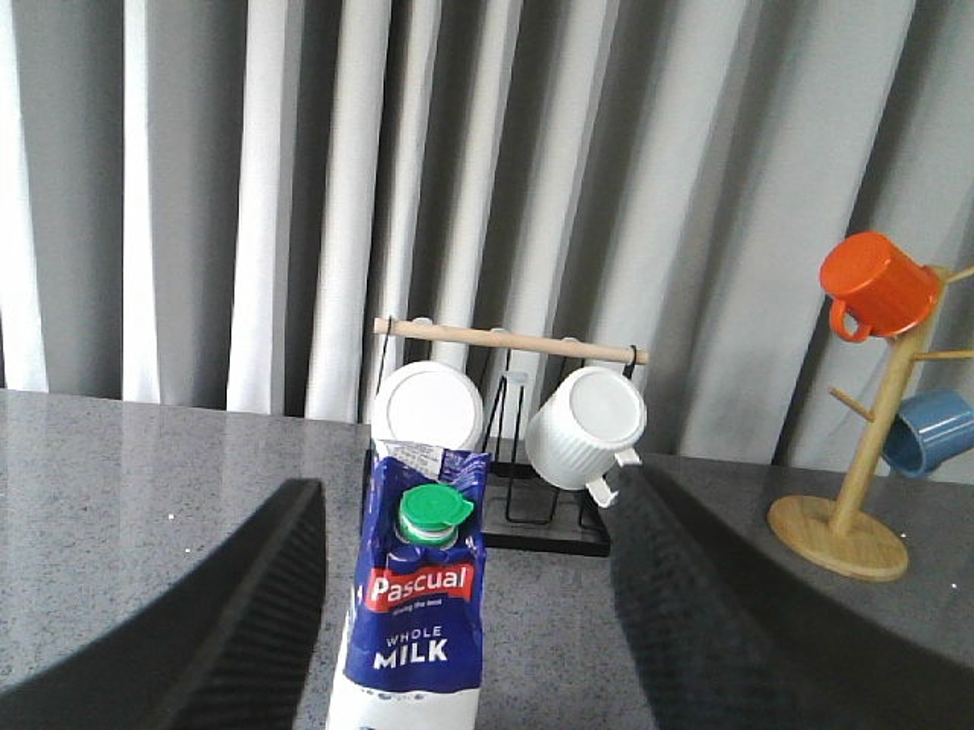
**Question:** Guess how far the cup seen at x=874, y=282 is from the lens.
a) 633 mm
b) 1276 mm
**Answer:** a)

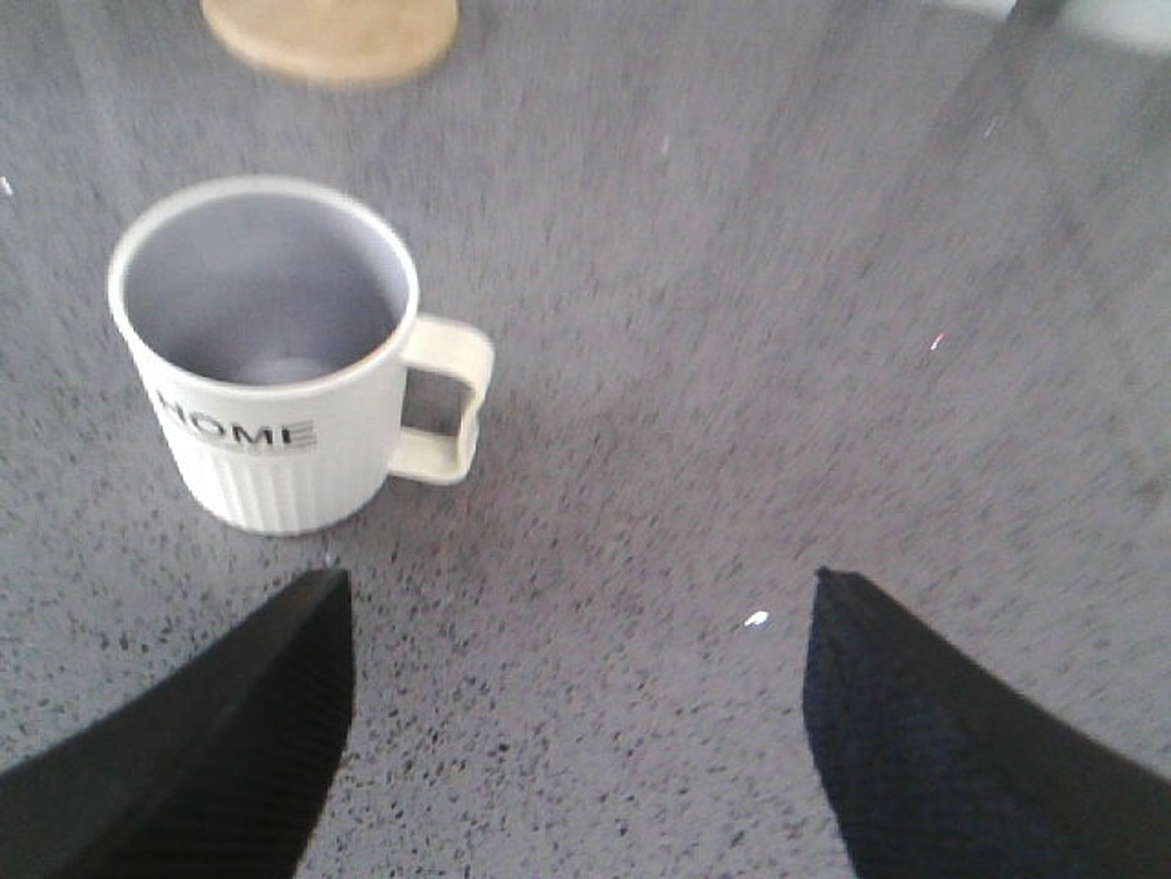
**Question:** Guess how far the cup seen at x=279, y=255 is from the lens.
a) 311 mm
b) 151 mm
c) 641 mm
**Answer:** a)

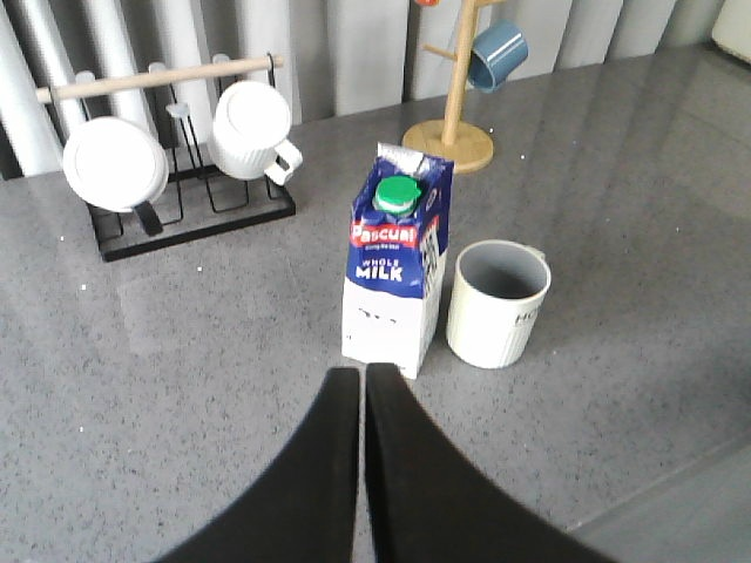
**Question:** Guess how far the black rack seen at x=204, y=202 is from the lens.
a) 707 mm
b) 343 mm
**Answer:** a)

